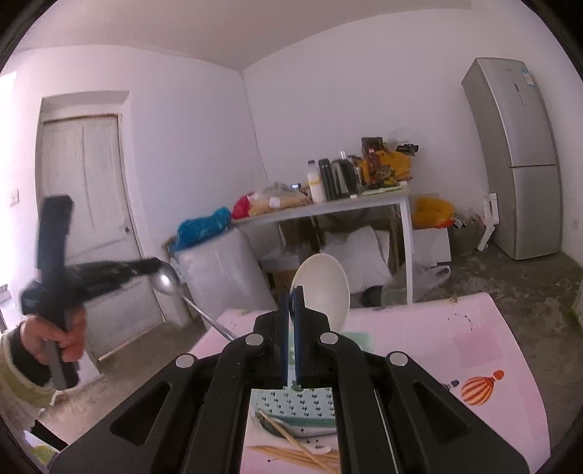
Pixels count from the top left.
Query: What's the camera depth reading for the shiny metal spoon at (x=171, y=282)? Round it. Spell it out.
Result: twenty-two centimetres
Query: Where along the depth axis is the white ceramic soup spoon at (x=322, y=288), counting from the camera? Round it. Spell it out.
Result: fourteen centimetres
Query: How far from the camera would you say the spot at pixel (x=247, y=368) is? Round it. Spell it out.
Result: seven centimetres
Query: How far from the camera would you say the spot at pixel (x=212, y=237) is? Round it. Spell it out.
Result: one hundred twenty-three centimetres
